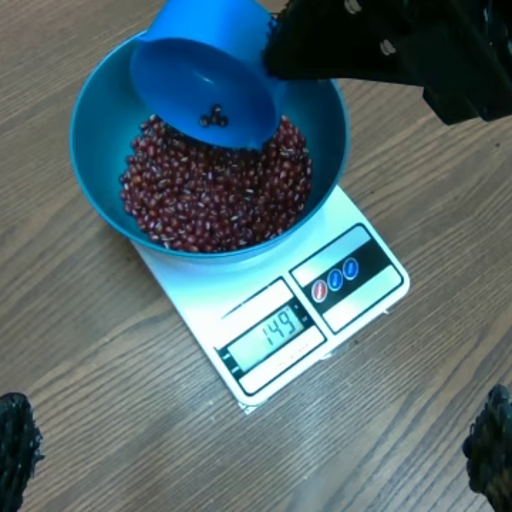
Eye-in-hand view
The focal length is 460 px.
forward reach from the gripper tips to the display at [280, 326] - 19.8 centimeters.
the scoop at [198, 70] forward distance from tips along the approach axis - 20.0 centimeters.
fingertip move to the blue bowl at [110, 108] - Left: 10.0 centimeters, up: 2.6 centimeters, forward: 24.6 centimeters.
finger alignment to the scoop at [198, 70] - Left: 3.5 centimeters, up: 5.3 centimeters.
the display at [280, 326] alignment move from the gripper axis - Right: 1.3 centimeters, down: 11.3 centimeters.
